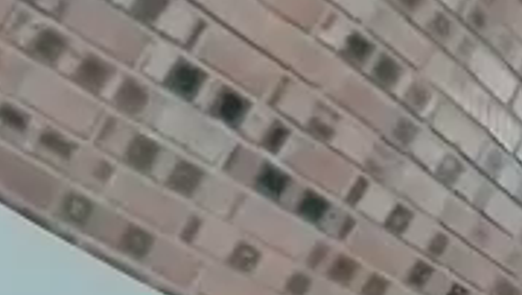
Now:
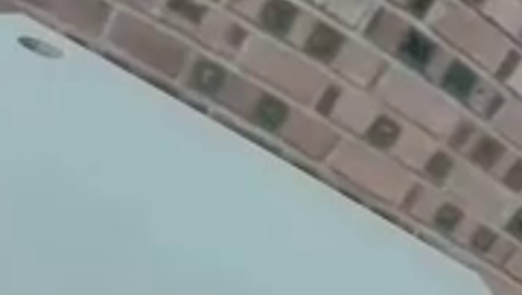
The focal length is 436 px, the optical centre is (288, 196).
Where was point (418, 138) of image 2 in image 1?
[277, 261]
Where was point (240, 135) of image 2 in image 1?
[107, 264]
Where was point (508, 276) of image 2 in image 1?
out of view
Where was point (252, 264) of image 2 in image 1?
out of view
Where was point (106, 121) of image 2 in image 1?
out of view
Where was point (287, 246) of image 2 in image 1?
out of view
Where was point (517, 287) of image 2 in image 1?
out of view
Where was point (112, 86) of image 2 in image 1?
out of view
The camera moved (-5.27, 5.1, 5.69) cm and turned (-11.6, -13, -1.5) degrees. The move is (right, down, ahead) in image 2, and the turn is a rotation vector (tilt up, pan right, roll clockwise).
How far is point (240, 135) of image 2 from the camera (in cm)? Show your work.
Same point in image 1: (107, 264)
Lens distortion: too large to triangulate
Depth by eye ≈ 61.4 cm
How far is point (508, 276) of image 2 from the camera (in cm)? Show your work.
Same point in image 1: out of view, so can't triangulate
Depth by eye ≈ 71.9 cm
